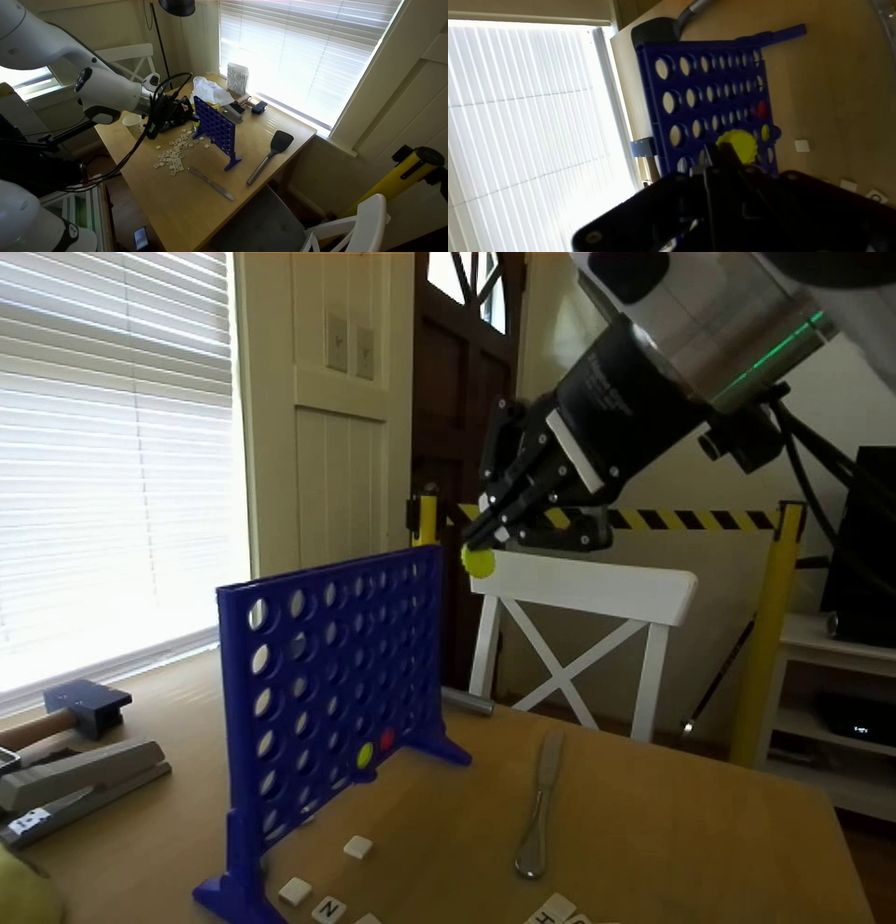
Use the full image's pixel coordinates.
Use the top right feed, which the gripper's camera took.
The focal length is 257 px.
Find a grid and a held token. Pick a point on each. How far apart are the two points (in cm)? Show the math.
Grid: at (679, 83), depth: about 26.2 cm
Held token: at (743, 144), depth: about 16.8 cm
Gap in the image plane: about 6.9 cm
Depth gap = 26.2 - 16.8 = 9.4 cm
Distance = sqrt(gap in the image plane^2 + depth gap^2) = sqrt(6.9^2 + 9.4^2) = 11.7 cm
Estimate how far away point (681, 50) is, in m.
0.267
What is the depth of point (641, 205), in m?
0.100
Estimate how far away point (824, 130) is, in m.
0.365
